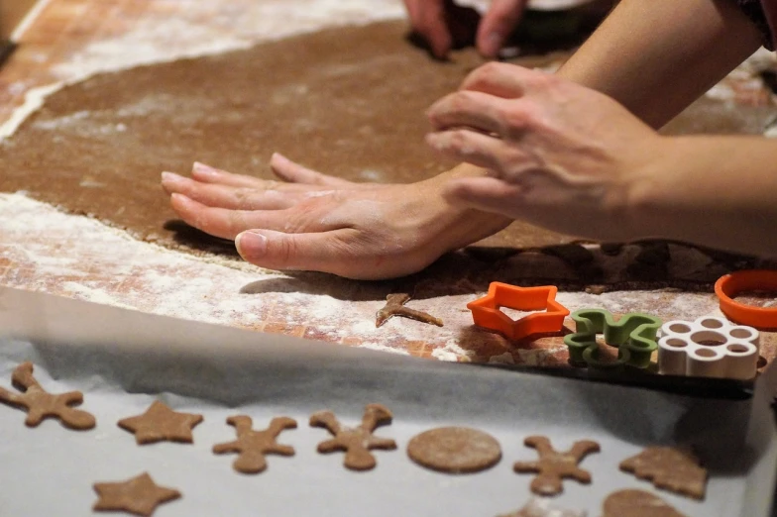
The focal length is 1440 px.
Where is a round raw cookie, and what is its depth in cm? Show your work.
Location: (455, 450)
Opposite edges: (407, 448), (500, 452)
Apparent span = √((500 − 407)² + (452 − 448)²) = 93 px
Actual span ≈ 4.5 cm
Distance from the camera = focal length × actual span ÷ apparent span = 1440 × 4.5 ÷ 93 = 69.7 cm
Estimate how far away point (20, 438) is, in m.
0.704
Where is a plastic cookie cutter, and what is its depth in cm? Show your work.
Location: (519, 303)
Opposite edges: (467, 307), (568, 312)
Apparent span = √((568 − 467)² + (312 − 307)²) = 101 px
Actual span ≈ 5.6 cm
Distance from the camera = focal length × actual span ÷ apparent span = 1440 × 5.6 ÷ 101 = 79.8 cm
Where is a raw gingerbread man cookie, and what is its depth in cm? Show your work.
Location: (355, 436)
Opposite edges: (310, 425), (395, 442)
Apparent span = √((395 − 310)² + (442 − 425)²) = 87 px
Actual span ≈ 4.2 cm
Distance from the camera = focal length × actual span ÷ apparent span = 1440 × 4.2 ÷ 87 = 69.5 cm
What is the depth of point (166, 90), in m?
1.128
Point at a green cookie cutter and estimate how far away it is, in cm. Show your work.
Location: (615, 335)
Opposite edges: (564, 337), (655, 338)
Apparent span = √((655 − 564)² + (338 − 337)²) = 91 px
Actual span ≈ 4.9 cm
Distance from the camera = focal length × actual span ÷ apparent span = 1440 × 4.9 ÷ 91 = 77.5 cm
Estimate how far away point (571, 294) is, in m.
0.841
